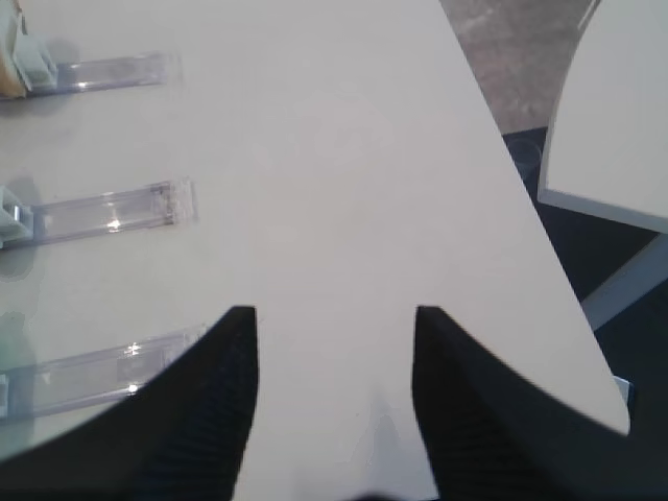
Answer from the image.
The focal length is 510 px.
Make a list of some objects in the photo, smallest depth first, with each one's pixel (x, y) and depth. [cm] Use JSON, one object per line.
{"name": "clear plastic strip", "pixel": [112, 375], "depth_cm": 33.7}
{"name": "clear plastic strip", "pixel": [167, 203], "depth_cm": 40.3}

